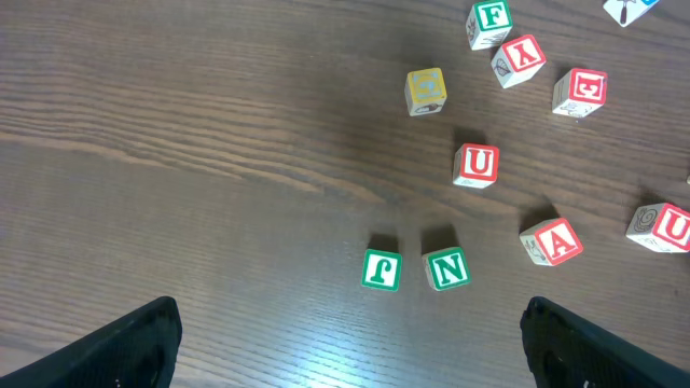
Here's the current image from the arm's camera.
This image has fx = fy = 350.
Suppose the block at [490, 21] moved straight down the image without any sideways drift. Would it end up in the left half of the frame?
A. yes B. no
B
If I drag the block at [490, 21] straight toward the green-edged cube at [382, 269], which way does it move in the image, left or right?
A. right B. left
B
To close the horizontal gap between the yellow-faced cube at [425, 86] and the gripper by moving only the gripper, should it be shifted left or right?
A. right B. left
A
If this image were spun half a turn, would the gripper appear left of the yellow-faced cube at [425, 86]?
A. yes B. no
B
